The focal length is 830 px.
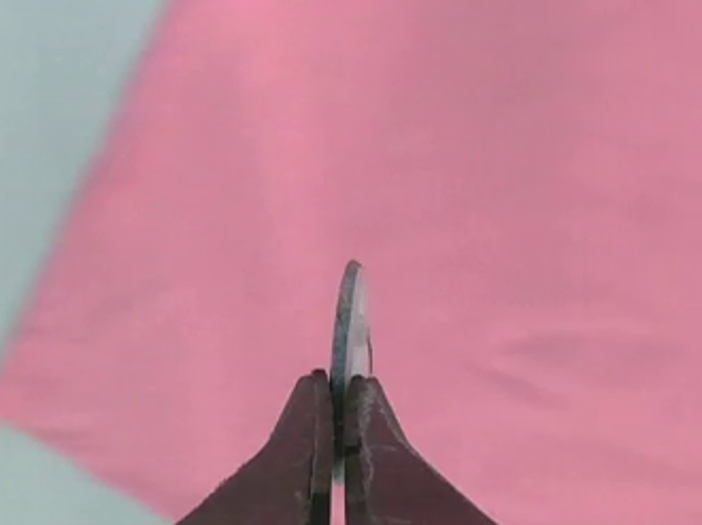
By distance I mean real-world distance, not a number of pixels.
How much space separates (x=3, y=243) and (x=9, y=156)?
37 millimetres

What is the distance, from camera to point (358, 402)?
126mm

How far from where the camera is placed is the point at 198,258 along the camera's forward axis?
1.101ft

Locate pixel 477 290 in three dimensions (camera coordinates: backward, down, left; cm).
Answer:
(-31.6, 1.1, -4.8)

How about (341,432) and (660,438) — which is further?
(660,438)

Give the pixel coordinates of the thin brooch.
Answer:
(349,319)

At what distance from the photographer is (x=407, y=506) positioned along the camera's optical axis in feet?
0.28

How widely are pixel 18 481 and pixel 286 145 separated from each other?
0.618 feet

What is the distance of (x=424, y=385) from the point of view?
1.051 ft

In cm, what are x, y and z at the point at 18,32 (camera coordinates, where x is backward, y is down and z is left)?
(-35.0, -9.6, 13.9)

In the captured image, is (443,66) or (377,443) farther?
(443,66)

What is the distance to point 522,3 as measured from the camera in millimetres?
309

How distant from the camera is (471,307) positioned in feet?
1.04

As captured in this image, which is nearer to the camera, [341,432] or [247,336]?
[341,432]

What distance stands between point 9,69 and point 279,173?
12.7 centimetres

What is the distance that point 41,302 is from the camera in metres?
0.35

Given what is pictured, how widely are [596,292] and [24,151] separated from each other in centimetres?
24.0

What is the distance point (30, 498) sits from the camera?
35.8 centimetres
